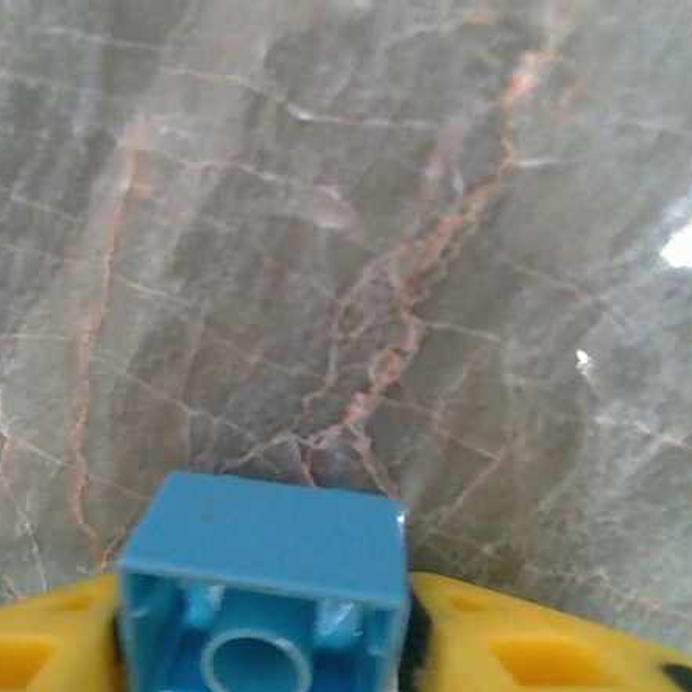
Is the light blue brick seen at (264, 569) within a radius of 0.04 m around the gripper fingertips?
Yep
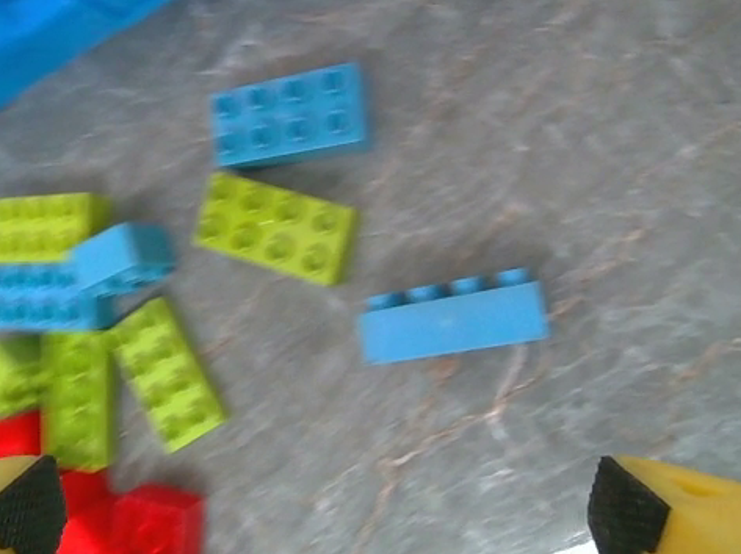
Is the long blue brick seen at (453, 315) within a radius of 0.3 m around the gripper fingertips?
Yep
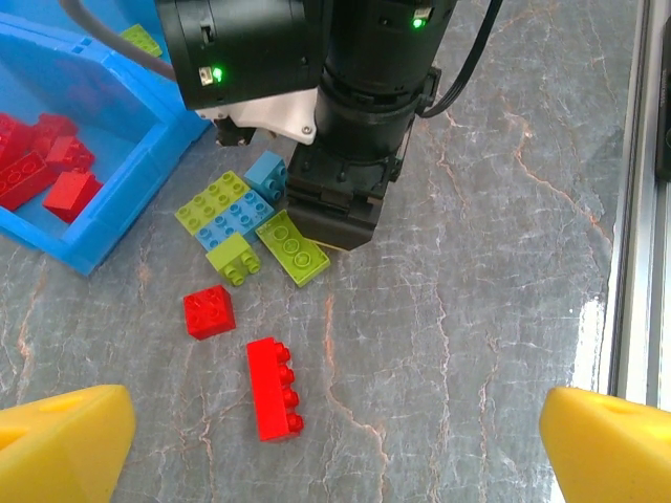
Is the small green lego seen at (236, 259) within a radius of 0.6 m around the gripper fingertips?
Yep
